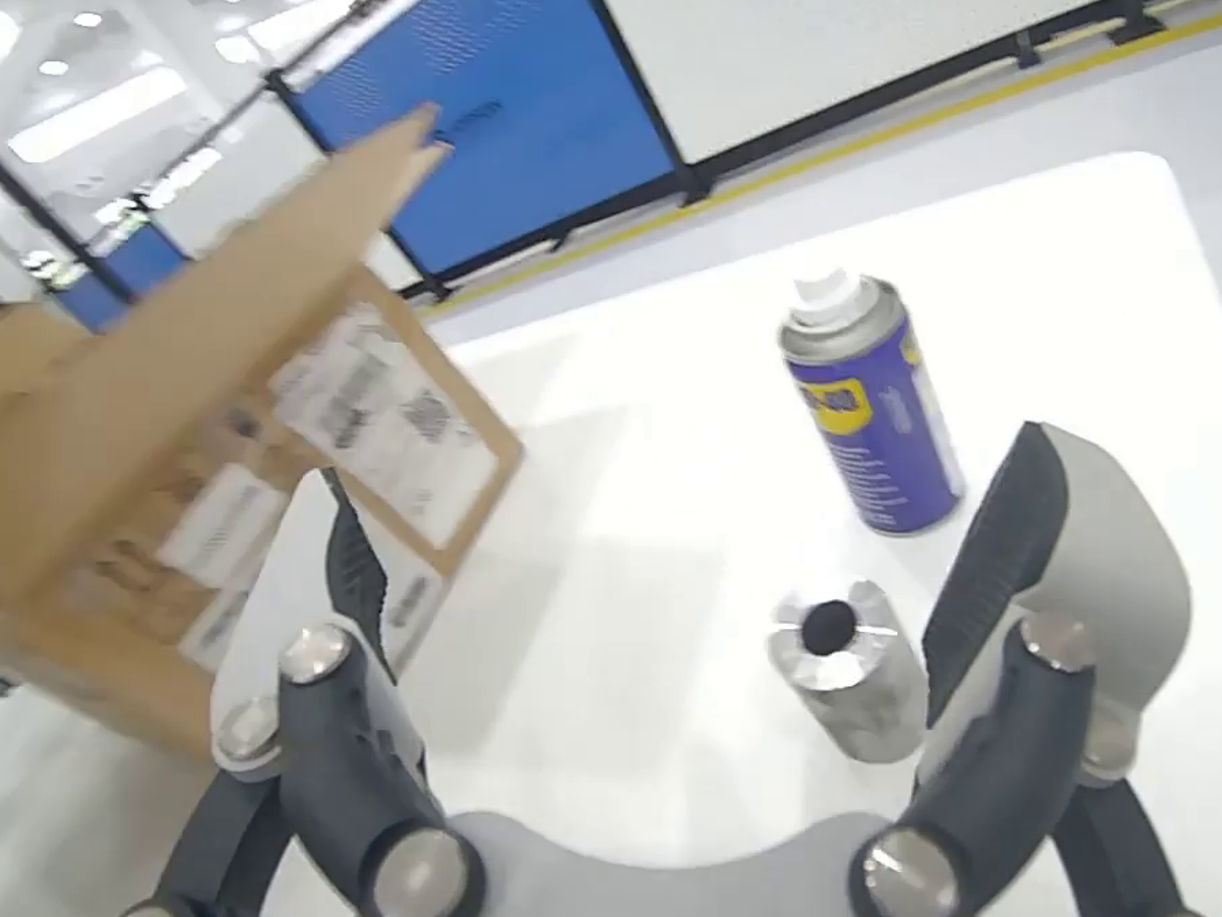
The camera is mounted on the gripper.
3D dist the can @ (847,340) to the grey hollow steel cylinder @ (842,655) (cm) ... 9.3
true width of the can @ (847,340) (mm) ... 41
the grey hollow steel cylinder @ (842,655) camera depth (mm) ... 182
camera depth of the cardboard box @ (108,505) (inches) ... 9.5
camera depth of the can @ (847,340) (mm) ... 209
